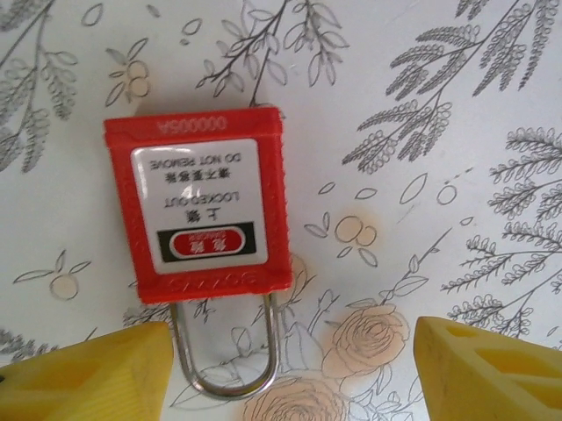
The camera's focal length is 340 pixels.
Query: Can you tell how far the spot at pixel (337,39) is from the camera?
(A) 9 cm (B) 4 cm
Result: A
Query: How far off is the spot at pixel (451,282) from whoever took this picture?
(A) 11 cm (B) 18 cm
Result: A
Query: Measure the spot at pixel (157,301) to the spot at pixel (91,252), straight line. A rough figure will do.
Result: 3 cm
Query: What is the depth value of the spot at pixel (45,199)?
(A) 17 cm (B) 9 cm
Result: B
Query: Let me check the distance from the spot at pixel (292,396) to the spot at pixel (337,39).
(A) 12 cm (B) 18 cm
Result: A
Query: Say the depth of the spot at pixel (546,19).
(A) 7 cm (B) 9 cm (C) 5 cm (D) 3 cm
Result: B
Query: Where along the depth axis is the spot at pixel (157,301), counting from the camera?
(A) 32 cm (B) 9 cm (C) 17 cm
Result: B
Query: Which lies at the greater depth: the spot at pixel (91,252) or the spot at pixel (292,396)?
(A) the spot at pixel (292,396) (B) the spot at pixel (91,252)
Result: A
